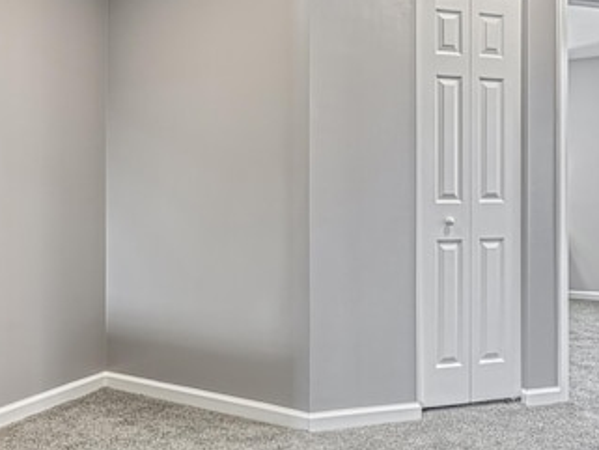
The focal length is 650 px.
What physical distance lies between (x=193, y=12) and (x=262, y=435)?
1.97 m

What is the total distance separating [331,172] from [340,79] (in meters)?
0.41

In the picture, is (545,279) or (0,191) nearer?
(0,191)

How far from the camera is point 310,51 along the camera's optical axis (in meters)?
2.80

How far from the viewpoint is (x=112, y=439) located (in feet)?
8.61

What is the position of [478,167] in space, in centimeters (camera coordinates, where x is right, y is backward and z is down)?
(83, -311, -27)

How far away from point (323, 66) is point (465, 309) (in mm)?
1298

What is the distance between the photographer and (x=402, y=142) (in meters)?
2.97

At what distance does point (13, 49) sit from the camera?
2777mm

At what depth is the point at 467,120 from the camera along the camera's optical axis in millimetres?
3072

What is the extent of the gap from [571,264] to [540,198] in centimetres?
374

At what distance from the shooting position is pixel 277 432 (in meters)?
2.79

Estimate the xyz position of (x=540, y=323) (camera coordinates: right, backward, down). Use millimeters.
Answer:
(1144, -3220, 471)

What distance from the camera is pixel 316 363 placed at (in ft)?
9.34

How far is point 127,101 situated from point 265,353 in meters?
1.45

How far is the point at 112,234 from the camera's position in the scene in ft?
10.9

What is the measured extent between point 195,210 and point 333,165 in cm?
73

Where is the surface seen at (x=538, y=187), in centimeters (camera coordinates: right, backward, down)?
(114, -320, -18)

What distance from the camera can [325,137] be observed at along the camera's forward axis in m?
2.85
